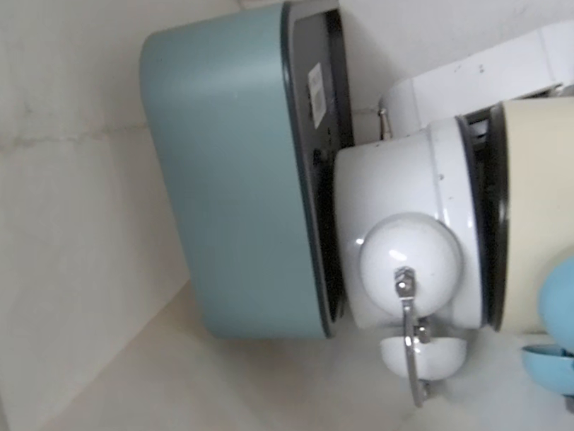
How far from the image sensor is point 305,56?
0.150 metres

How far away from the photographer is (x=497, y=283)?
165 mm

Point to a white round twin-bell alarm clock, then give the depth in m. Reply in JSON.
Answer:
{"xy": [401, 175], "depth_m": 0.177}

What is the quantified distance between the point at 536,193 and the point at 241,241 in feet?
0.312

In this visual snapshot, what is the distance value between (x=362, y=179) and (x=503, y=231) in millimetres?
53

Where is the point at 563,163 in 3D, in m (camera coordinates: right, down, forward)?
(0.088, -0.015, 0.152)

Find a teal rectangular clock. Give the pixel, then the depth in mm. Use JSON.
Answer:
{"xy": [218, 168], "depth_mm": 138}

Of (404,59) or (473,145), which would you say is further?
(404,59)

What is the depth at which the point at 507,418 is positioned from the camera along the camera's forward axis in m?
0.179

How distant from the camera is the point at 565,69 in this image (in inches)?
7.59

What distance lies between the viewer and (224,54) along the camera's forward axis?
133 mm

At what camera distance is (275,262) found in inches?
5.68

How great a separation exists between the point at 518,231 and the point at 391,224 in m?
0.040

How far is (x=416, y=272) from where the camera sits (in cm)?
15.2

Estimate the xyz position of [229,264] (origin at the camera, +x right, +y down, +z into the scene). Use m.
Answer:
(-0.018, 0.015, 0.147)

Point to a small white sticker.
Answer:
[317,90]

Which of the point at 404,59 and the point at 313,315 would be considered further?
the point at 404,59

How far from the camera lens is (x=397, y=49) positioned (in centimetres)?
25.0

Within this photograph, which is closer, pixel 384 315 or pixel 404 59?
pixel 384 315
